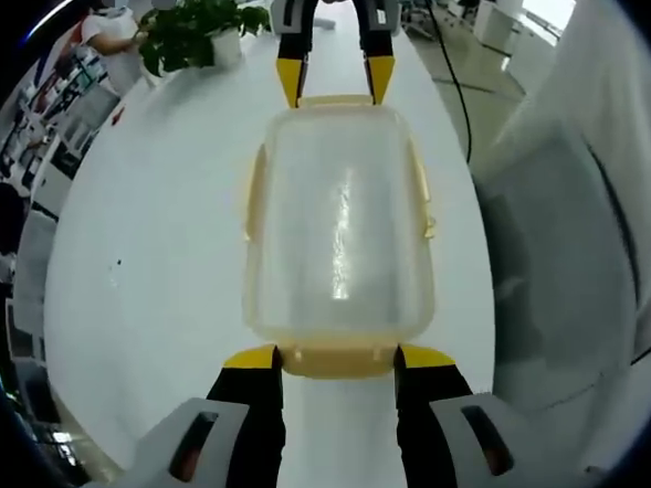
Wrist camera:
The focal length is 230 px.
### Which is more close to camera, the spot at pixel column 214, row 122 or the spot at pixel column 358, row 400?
the spot at pixel column 358, row 400

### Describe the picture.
Two grippers with yellow tips hold opposite ends of a translucent-lidded container over a white table, with a potted plant and a cluttered room behind.

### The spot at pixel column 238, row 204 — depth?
310 mm

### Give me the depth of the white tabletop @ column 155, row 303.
275 mm

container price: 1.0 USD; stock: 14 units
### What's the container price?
1.0 USD

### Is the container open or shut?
The container looks shut, with its lid on top.

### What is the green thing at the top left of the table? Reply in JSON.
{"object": "potted plant"}

